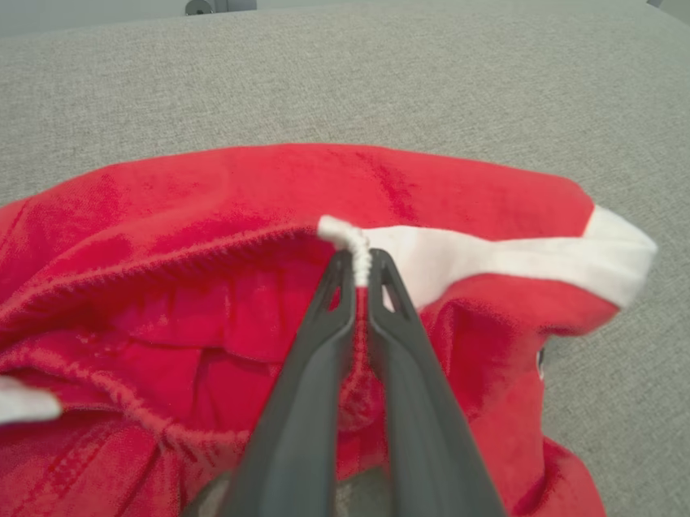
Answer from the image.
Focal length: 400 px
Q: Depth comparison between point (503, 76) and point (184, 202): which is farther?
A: point (503, 76)
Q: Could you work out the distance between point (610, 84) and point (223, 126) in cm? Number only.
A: 26.6
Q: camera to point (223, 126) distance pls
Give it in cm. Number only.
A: 19.0
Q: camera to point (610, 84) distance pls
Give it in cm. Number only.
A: 26.9
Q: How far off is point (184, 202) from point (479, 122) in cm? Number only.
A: 16.7
